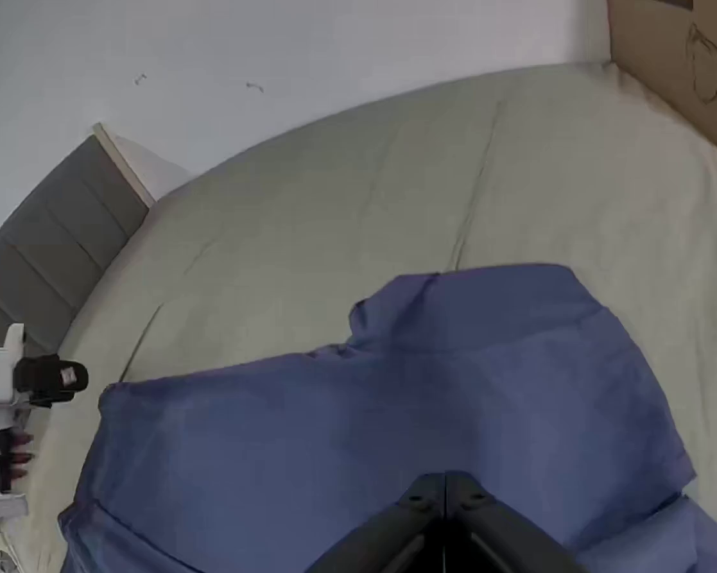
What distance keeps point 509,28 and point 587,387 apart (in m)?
0.875

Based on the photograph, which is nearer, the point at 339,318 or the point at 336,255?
the point at 339,318

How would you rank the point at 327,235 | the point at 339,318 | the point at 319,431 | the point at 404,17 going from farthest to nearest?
the point at 404,17 → the point at 327,235 → the point at 339,318 → the point at 319,431

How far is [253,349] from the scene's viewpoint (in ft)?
1.290

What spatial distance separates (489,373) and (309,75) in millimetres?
924

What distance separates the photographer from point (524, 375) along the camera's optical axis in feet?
0.779

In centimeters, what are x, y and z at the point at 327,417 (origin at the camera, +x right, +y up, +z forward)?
(-2.9, -10.6, 28.8)

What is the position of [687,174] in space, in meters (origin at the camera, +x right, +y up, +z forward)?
(0.389, 0.155, 0.308)

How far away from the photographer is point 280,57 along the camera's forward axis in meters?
0.854

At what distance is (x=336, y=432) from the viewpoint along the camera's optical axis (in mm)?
275

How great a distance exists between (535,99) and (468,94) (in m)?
0.164

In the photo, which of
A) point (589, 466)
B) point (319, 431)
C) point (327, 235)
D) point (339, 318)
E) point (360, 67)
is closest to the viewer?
point (589, 466)

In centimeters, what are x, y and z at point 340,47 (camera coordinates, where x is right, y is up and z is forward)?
(-7.5, 60.6, 81.8)

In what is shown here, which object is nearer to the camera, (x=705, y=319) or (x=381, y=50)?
(x=705, y=319)

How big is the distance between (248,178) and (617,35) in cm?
93.4

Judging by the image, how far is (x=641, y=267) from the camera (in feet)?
0.843

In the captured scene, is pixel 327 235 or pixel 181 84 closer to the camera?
pixel 327 235

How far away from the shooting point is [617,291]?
0.832ft

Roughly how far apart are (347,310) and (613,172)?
0.358m

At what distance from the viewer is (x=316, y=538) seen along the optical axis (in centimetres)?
22.2

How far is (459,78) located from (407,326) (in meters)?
0.786

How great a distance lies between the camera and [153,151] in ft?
3.643

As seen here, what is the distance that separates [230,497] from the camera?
0.274 meters
